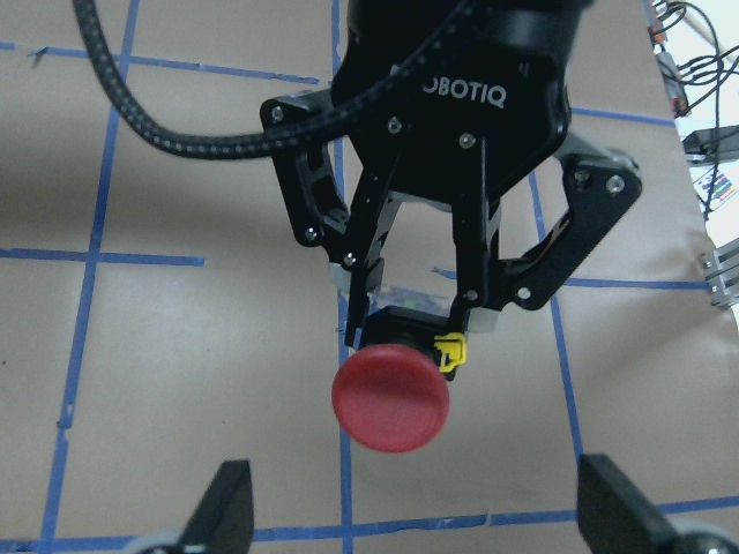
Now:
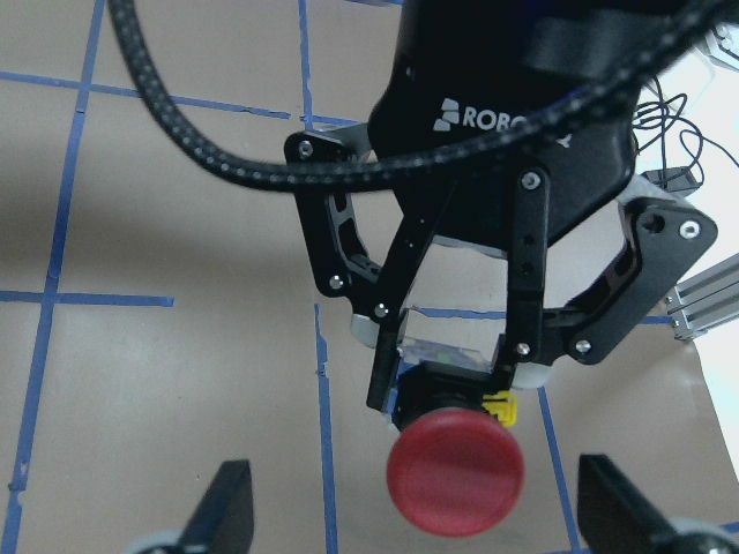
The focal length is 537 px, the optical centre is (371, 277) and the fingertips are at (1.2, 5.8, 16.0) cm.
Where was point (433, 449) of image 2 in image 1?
[369, 377]
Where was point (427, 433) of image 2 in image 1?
[363, 363]
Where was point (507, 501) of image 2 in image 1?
[433, 423]
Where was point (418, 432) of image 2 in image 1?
[356, 361]
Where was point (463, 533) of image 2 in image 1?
[399, 449]
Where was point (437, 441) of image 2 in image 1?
[372, 370]
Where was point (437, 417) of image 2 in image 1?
[373, 349]
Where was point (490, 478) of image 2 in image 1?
[417, 403]
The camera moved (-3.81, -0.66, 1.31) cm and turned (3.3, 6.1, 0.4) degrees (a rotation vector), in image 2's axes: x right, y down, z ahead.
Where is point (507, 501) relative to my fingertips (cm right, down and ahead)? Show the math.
Match in image 1: (433, 423)
Lens distortion: small
Without the rotation = (433, 423) rotated by (-3.3, -6.1, -0.4) degrees = (377, 455)
Shift in x = 377 - 507 = -130 px
Pixels from centre = 377 - 371 = 6 px
Depth = (focal length * move right - pixels from centre * move ahead) / shift = (537 * (-3.81) - 6 * 1.31) / (-130) = (-2045.97 - 7.86) / (-130) = -2053.83 / (-130) = 15.8 cm
Right of the camera = (x - centre x) * depth / focal length = (507 - 371) * 15.8 / 537 = 4.0 cm
Down from the camera = (y - centre y) * depth / focal length = (501 - 277) * 15.8 / 537 = 6.6 cm
From the fingertips = (right, down, depth) - fingertips = (4.0, 6.6, 15.8) - (1.2, 5.8, 16.0) = (2.8, 0.8, -0.2) cm
Would closing now pinch that exact spot? maybe
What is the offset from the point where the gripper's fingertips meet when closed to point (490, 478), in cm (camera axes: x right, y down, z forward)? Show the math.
Match in image 1: (417, 403)
Lens distortion: small
Without the rotation = (417, 403) rotated by (-3.3, -6.1, -0.4) degrees = (361, 435)
Shift in x = 361 - 490 = -129 px
Pixels from centre = 361 - 371 = -10 px
Depth = (focal length * move right - pixels from centre * move ahead) / shift = (537 * (-3.81) - (-10) * 1.31) / (-129) = (-2045.97 - (-13.1)) / (-129) = -2032.87 / (-129) = 15.8 cm
Right of the camera = (x - centre x) * depth / focal length = (490 - 371) * 15.8 / 537 = 3.5 cm
Down from the camera = (y - centre y) * depth / focal length = (478 - 277) * 15.8 / 537 = 5.9 cm
From the fingertips = (right, down, depth) - fingertips = (3.5, 5.9, 15.8) - (1.2, 5.8, 16.0) = (2.3, 0.1, -0.2) cm
Would closing now pinch that exact spot? maybe
